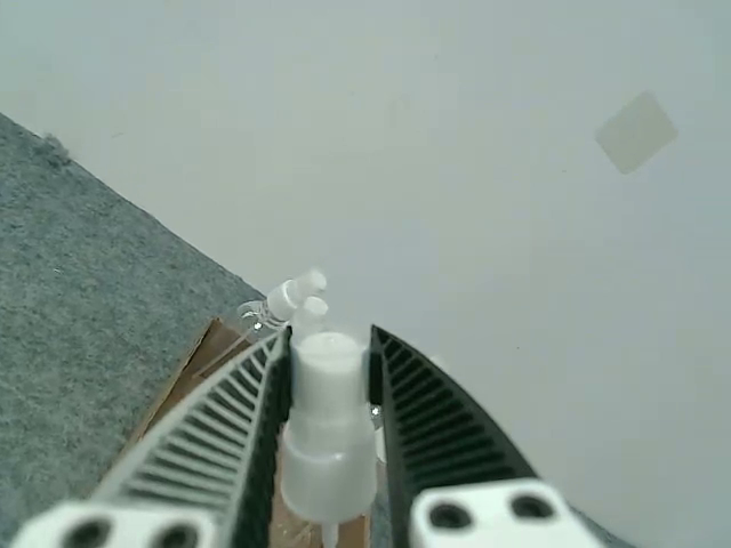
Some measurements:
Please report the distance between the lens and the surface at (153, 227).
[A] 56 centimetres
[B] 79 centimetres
[A]
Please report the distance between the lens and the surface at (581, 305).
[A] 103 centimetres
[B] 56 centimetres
[B]
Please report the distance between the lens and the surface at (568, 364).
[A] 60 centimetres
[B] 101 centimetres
[A]
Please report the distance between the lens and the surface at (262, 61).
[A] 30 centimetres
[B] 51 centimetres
[B]
